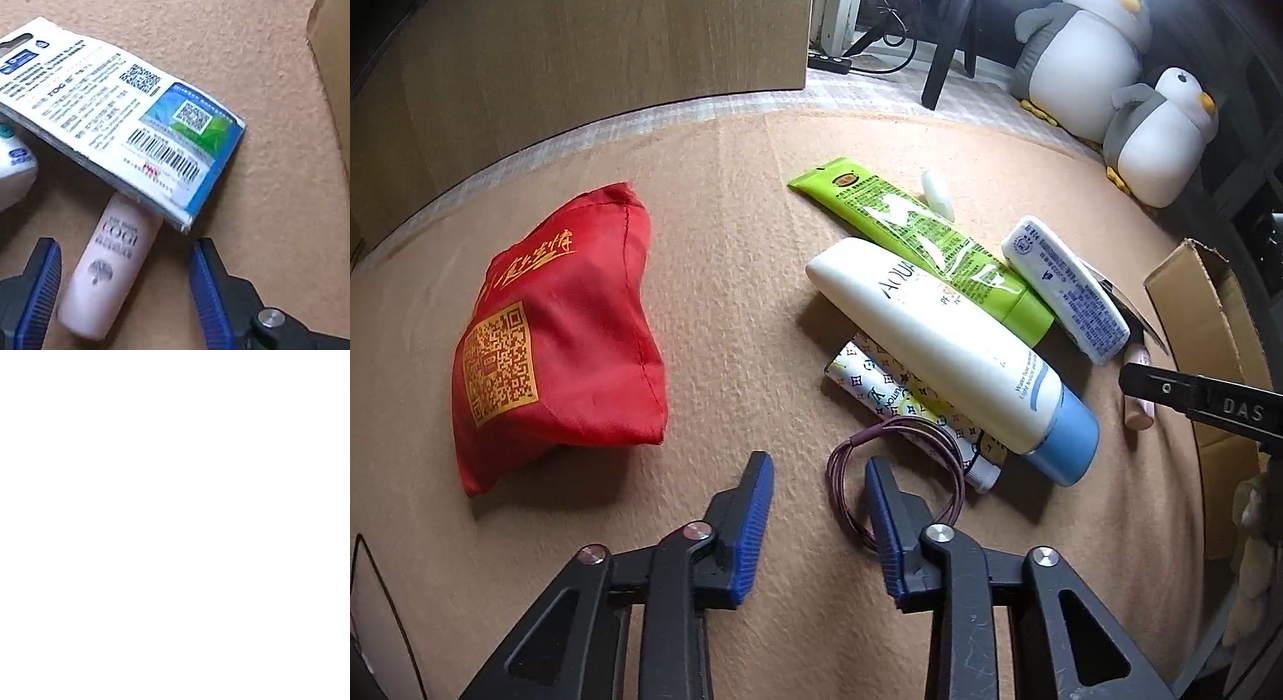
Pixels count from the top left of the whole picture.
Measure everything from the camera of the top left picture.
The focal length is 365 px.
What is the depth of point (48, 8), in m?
0.169
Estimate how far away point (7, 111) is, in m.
0.124
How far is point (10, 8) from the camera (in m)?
0.174
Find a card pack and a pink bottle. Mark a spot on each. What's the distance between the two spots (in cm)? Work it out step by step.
Card pack: pixel (104, 111), depth ~ 12.5 cm
Pink bottle: pixel (107, 270), depth ~ 11.5 cm
Offset in the image plane ~ 5.3 cm
Depth offset = 12.5 - 11.5 = 1.0 cm
Total distance = sqrt(offset in the image plane**2 + depth offset**2) = sqrt(5.3**2 + 1.0**2) = 5.4 cm
